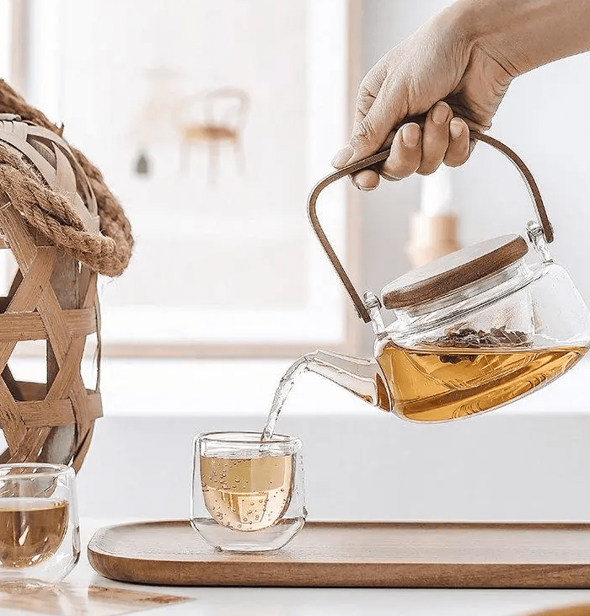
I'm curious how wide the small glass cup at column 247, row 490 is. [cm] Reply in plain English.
I'd estimate 7 centimetres.
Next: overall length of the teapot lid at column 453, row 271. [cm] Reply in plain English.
Maybe 9 centimetres.
